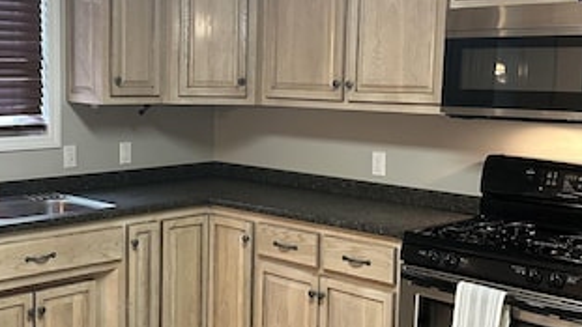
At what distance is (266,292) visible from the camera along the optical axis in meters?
3.77

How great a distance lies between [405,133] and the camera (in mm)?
3966

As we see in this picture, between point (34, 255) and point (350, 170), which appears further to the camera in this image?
point (350, 170)

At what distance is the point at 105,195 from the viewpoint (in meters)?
4.02

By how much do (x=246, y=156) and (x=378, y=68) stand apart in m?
1.23

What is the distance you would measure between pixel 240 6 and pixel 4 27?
1106 millimetres

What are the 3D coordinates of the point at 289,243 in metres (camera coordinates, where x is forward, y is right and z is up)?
(3.65, -0.01, -0.34)

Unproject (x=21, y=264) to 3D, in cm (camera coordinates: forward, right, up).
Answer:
(325, -105, -39)

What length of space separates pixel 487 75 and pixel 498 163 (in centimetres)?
46

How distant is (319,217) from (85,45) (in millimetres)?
1382

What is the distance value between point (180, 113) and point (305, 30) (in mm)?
1020

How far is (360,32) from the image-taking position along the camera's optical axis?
3.69m

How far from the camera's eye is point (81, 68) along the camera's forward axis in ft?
13.0

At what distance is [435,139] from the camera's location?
385cm

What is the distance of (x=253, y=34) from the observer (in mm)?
4084

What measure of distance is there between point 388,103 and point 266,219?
28.5 inches

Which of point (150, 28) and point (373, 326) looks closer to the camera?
point (373, 326)

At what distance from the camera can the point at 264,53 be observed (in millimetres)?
4064

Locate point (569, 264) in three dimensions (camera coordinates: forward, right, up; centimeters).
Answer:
(280, 89, -32)

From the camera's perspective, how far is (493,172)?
3582 mm
